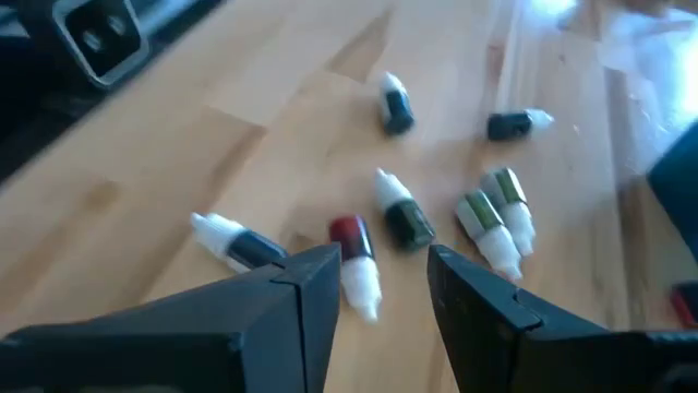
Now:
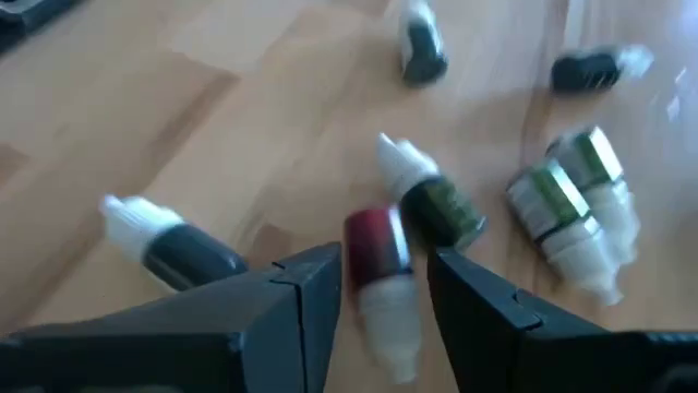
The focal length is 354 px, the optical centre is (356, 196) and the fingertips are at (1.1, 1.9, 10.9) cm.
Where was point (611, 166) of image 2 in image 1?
[519, 191]
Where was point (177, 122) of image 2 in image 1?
[225, 161]
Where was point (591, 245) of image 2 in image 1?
[504, 241]
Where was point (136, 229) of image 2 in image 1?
[218, 235]
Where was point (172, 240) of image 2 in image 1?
[243, 241]
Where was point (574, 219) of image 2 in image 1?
[493, 226]
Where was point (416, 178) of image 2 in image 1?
[395, 200]
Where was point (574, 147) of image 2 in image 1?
[495, 179]
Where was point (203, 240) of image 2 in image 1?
[263, 241]
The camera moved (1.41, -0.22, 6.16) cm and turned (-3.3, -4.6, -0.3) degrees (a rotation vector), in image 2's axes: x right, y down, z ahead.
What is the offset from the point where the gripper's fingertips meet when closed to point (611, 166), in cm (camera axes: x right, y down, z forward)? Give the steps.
In image 1: (519, 191)
Lens distortion: small
With the camera's turn undone = (519, 191) rotated by (3.3, 4.6, 0.3) degrees = (555, 171)
Shift in x = 555 − 611 = -56 px
Pixels from centre = 555 − 356 = 199 px
Depth = (focal length × move right − pixels from centre × move ahead) / shift = (354 × 1.41 − 199 × 6.16) / (-56) = (499.14 − 1225.84) / (-56) = -726.7 / (-56) = 13.0 cm
Right of the camera = (x − centre x) × depth / focal length = (611 − 356) × 13.0 / 354 = 9.4 cm
Down from the camera = (y − centre y) × depth / focal length = (166 − 196) × 13.0 / 354 = -1.1 cm
Offset = (right, down, depth) − fingertips = (9.4, -1.1, 13.0) − (1.1, 1.9, 10.9) = (8.3, -3.0, 2.1) cm
If I closed now, would that point be between the fingertips? no
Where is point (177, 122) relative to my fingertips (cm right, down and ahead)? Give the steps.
In image 1: (225, 161)
Lens distortion: small
With the camera's turn undone = (225, 161) rotated by (3.3, 4.6, 0.3) degrees = (256, 141)
Shift in x = 256 − 177 = 79 px
Pixels from centre = 256 − 356 = -100 px
Depth = (focal length × move right − pixels from centre × move ahead) / shift = (354 × 1.41 − (-100) × 6.16) / 79 = (499.14 − (-616)) / 79 = 1115.14 / 79 = 14.1 cm
Right of the camera = (x − centre x) × depth / focal length = (177 − 356) × 14.1 / 354 = -7.1 cm
Down from the camera = (y − centre y) × depth / focal length = (122 − 196) × 14.1 / 354 = -2.9 cm
Offset = (right, down, depth) − fingertips = (-7.1, -2.9, 14.1) − (1.1, 1.9, 10.9) = (-8.2, -4.8, 3.2) cm
If I closed now, would that point be between the fingertips? no
